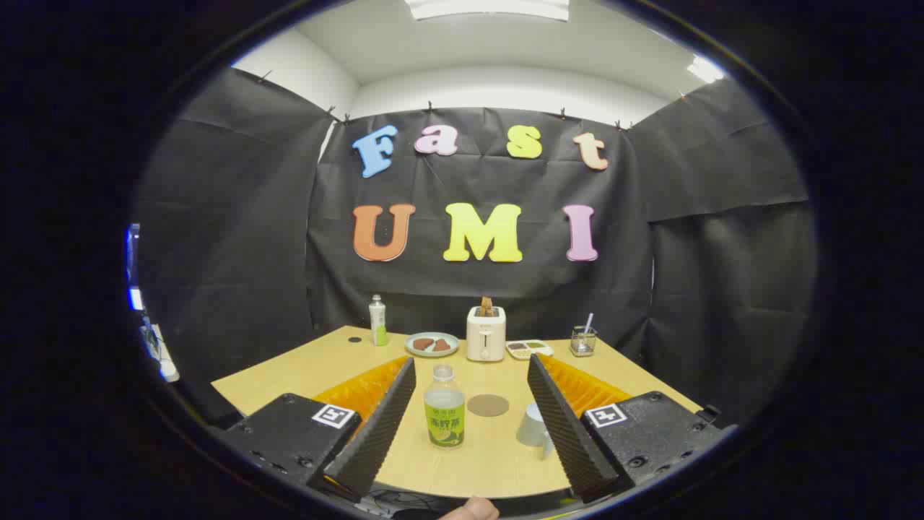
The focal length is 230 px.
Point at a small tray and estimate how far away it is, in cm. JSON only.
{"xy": [529, 349], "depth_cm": 76.5}
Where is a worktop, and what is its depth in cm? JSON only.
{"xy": [303, 368], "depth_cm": 47.2}
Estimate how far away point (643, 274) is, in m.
0.932
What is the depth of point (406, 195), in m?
1.051
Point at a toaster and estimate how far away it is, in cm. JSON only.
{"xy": [486, 332], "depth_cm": 69.3}
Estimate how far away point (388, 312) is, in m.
0.995
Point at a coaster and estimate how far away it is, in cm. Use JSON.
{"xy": [488, 404], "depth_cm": 43.3}
